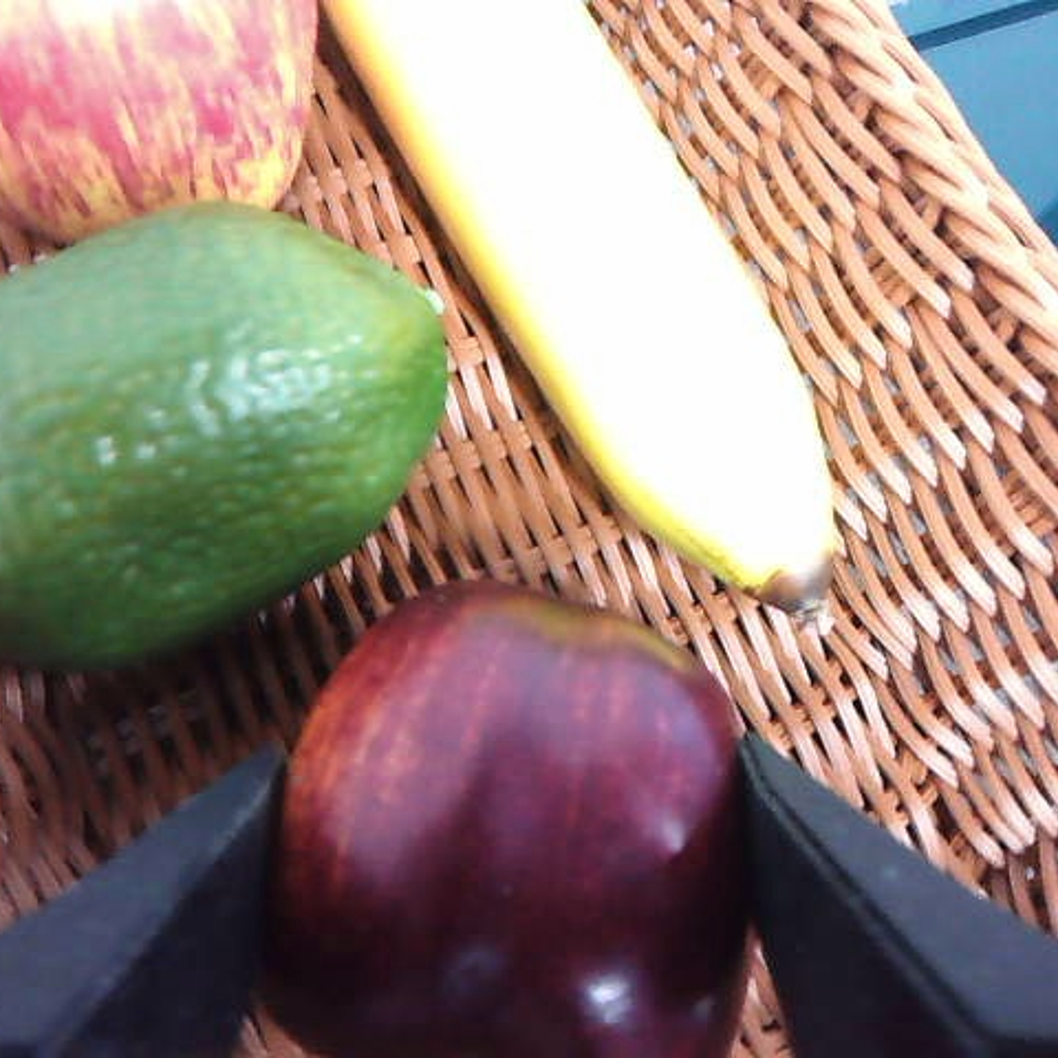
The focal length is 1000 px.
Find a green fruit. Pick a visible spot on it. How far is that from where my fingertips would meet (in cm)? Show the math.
Where the fingertips would meet: at (520, 770), depth ~ 12.3 cm
Green fruit: at (142, 430), depth ~ 12.6 cm
Forward = object depth - fingertip depth = 12.6 - 12.3 = 0.3 cm
Right of the fingertips ~ -4.7 cm
Down from the fingertips ~ -4.2 cm
Distance = sqrt(forward**2 + right**2 + down**2) = sqrt(0.3**2 + (-4.7)**2 + (-4.2)**2) = 6.3 cm
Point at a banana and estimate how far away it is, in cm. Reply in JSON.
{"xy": [598, 285], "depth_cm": 15.4}
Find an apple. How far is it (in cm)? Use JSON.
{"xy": [89, 91], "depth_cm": 13.8}
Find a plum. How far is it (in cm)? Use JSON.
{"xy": [510, 825], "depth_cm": 9.6}
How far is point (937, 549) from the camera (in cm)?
16.3
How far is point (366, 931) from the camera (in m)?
0.10
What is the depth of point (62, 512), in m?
0.12
